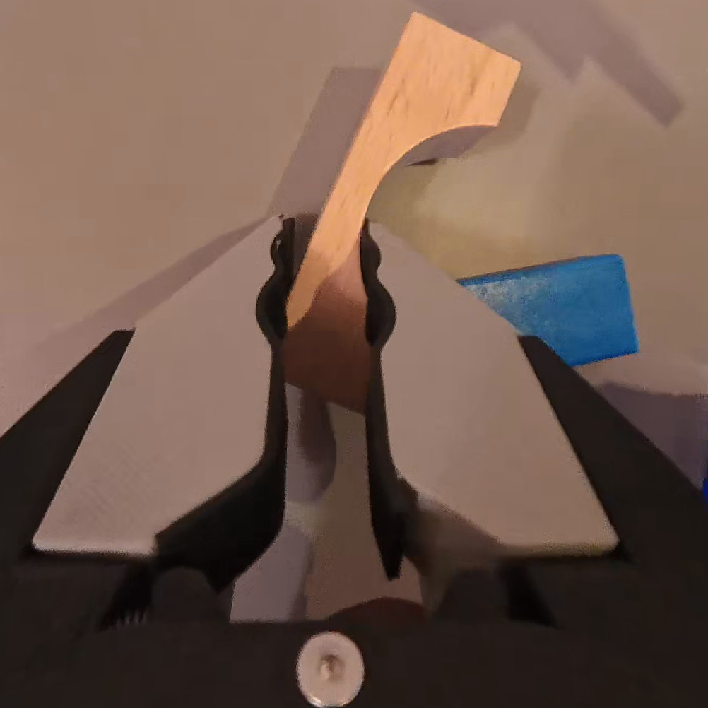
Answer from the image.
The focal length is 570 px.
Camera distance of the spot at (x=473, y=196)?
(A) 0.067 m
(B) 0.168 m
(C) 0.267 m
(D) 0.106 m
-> (B)
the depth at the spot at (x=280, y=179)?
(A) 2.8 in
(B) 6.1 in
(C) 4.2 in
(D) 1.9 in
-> (B)
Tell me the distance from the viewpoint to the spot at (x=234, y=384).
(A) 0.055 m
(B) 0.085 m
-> (B)
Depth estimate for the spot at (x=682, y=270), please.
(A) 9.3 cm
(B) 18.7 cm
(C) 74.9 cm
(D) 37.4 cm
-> (B)
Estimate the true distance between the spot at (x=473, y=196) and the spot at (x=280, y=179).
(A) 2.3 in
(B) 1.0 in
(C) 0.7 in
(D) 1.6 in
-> (A)
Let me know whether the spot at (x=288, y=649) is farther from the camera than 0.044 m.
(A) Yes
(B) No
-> (A)
